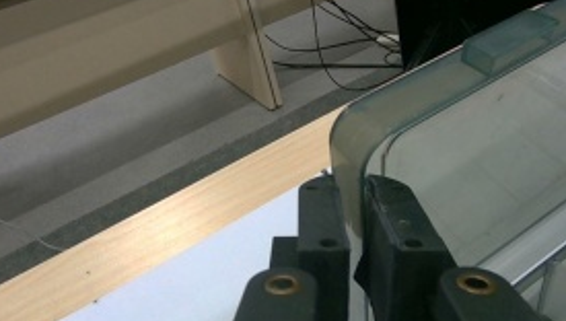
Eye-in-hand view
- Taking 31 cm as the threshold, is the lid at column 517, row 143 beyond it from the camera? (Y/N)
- N
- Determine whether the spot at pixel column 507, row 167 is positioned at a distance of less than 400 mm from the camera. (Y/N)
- Y
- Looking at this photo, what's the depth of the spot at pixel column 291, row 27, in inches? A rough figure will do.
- 96 in
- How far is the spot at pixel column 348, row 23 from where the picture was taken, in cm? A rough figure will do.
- 229 cm
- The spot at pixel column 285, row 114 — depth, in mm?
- 1758 mm
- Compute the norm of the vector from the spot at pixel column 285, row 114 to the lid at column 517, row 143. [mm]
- 1599 mm
